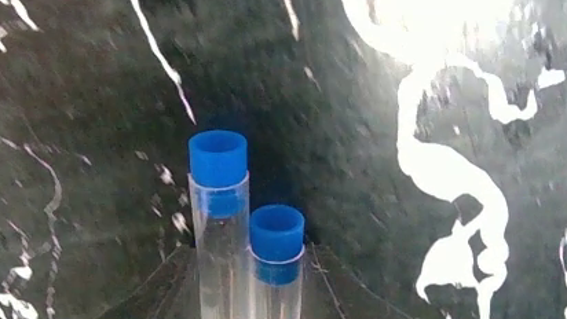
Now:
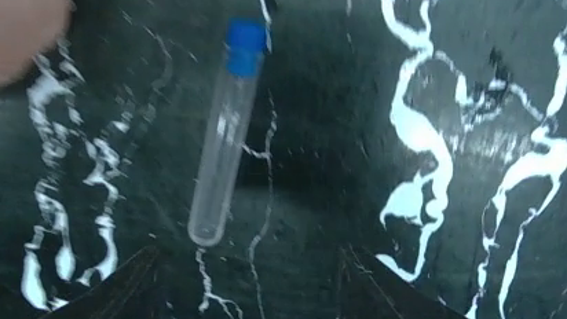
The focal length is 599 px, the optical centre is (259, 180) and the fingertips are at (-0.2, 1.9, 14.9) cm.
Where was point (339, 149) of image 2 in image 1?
[337, 223]
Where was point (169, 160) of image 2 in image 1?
[105, 293]
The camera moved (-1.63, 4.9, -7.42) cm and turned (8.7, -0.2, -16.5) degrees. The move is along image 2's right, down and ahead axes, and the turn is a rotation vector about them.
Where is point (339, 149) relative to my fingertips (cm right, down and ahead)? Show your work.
Match in image 1: (337, 223)
Lens distortion: small
Corrected for the turn = (337, 223) rotated by (-8.7, 0.2, 16.5) degrees = (312, 336)
Shift in y = 336 - 149 = 187 px
Pixels from centre = 336 - 180 = 156 px
Depth = (focal length × move down - pixels from centre × move ahead) / shift = (599 × 4.9 - 156 × (-7.42)) / 187 = (2935.1 - (-1157.52)) / 187 = 4092.62 / 187 = 21.9 cm
Right of the camera = (x - centre x) × depth / focal length = (339 - 259) × 21.9 / 599 = 2.9 cm
Down from the camera = (y - centre y) × depth / focal length = (149 - 180) × 21.9 / 599 = -1.1 cm
Offset = (right, down, depth) - fingertips = (2.9, -1.1, 21.9) - (-0.2, 1.9, 14.9) = (3.1, -3.0, 7.0) cm
Between the fingers? no
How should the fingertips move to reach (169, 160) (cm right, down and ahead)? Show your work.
Match in image 1: (105, 293)
Lens distortion: small
Corrected for the turn = (105, 293) rotated by (-8.7, 0.2, 16.5) degrees = (62, 338)
Shift in y = 338 - 160 = 178 px
Pixels from centre = 338 - 180 = 158 px
Depth = (focal length × move down - pixels from centre × move ahead) / shift = (599 × 4.9 - 158 × (-7.42)) / 178 = (2935.1 - (-1172.36)) / 178 = 4107.46 / 178 = 23.1 cm
Right of the camera = (x - centre x) × depth / focal length = (169 - 259) × 23.1 / 599 = -3.5 cm
Down from the camera = (y - centre y) × depth / focal length = (160 - 180) × 23.1 / 599 = -0.8 cm
Offset = (right, down, depth) - fingertips = (-3.5, -0.8, 23.1) - (-0.2, 1.9, 14.9) = (-3.3, -2.7, 8.2) cm
Between the fingers? no
